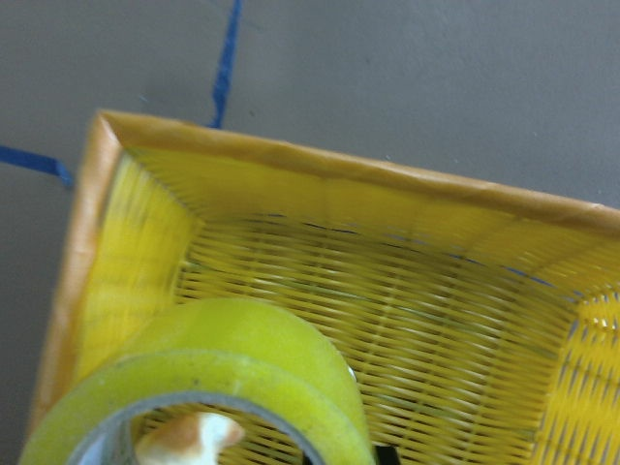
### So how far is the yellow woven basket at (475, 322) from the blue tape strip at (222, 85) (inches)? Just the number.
9.6

